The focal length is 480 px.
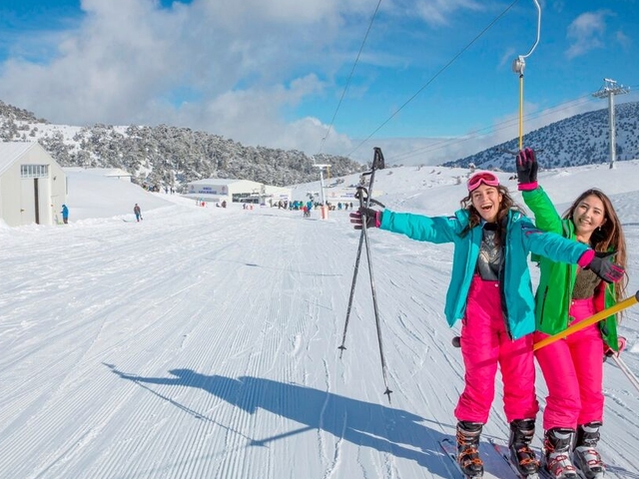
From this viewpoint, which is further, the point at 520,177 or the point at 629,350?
the point at 629,350

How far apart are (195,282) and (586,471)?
817 cm

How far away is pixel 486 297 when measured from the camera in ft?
10.2

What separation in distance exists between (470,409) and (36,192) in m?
29.6

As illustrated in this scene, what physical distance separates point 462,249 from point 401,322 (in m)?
3.86

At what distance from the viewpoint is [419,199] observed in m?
45.8

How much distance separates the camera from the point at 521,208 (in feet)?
10.9

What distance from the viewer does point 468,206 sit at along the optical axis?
131 inches

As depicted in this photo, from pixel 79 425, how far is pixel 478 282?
317cm

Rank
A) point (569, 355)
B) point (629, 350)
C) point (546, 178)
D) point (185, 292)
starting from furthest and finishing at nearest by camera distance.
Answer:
point (546, 178)
point (185, 292)
point (629, 350)
point (569, 355)

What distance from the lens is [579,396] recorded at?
3.03 metres

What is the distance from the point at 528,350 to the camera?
10.1 ft

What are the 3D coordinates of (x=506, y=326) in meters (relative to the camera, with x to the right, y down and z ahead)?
(1.14, 0.54, 3.05)

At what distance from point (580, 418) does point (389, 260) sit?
33.4 feet

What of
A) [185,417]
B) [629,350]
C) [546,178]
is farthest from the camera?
[546,178]

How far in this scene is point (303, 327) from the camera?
261 inches

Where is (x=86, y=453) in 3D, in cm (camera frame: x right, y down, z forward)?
(-162, 149, 327)

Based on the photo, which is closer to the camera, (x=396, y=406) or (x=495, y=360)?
(x=495, y=360)

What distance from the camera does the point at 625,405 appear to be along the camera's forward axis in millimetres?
4125

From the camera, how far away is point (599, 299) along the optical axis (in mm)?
3194

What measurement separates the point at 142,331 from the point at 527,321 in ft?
16.3

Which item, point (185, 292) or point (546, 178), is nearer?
point (185, 292)

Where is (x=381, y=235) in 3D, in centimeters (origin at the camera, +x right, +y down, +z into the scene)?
(270, -19, 2136)
